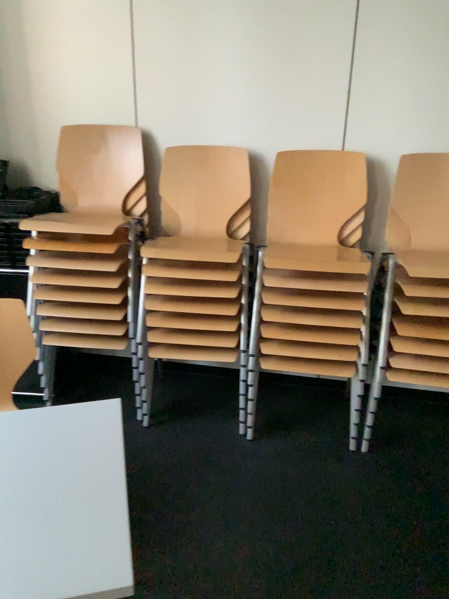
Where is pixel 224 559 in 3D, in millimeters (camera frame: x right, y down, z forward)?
(3, 945, 1764)

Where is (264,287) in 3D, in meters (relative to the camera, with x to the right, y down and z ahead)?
(0.18, -0.02, 2.15)

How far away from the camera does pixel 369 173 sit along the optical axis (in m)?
2.33

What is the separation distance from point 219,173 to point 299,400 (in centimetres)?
128

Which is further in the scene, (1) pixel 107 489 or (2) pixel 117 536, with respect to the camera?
(1) pixel 107 489

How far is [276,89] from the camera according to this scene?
2.28 m

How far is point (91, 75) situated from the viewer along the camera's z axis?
95.0 inches

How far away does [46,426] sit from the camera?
1.30 m

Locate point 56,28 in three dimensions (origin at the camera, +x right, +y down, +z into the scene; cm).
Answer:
(-80, -126, 237)

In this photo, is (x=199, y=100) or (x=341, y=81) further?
(x=199, y=100)

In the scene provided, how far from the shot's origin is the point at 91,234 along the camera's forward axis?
2086 mm

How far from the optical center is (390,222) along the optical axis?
2299mm

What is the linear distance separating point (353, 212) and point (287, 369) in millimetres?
791

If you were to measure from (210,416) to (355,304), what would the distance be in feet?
3.17

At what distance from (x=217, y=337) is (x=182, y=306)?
0.21 m

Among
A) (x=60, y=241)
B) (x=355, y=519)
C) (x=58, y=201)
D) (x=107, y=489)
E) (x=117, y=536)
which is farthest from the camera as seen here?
(x=58, y=201)

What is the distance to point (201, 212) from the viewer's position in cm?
241

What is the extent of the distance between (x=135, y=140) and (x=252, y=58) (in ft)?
2.20

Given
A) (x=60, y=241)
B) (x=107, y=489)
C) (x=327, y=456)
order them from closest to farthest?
(x=107, y=489)
(x=60, y=241)
(x=327, y=456)

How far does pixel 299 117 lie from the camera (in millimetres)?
2307

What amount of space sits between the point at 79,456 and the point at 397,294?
154 centimetres

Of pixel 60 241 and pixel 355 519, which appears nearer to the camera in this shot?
pixel 355 519

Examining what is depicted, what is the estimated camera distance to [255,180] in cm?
246
